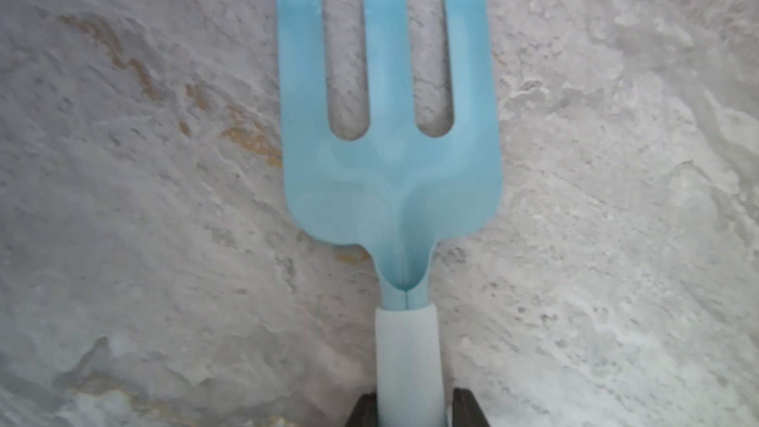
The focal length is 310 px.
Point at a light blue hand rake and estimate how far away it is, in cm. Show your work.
Location: (396, 190)
Edge pixels: (296, 221), (493, 213)
Span in the image = √((493 − 296)² + (221 − 213)²) = 197 px
True span ≈ 6.0 cm
Distance from the camera = focal length × true span ÷ span in the image = 310 × 6.0 ÷ 197 = 9.4 cm
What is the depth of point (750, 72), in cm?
11.3
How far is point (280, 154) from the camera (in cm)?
9.6
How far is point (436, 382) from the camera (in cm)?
8.3
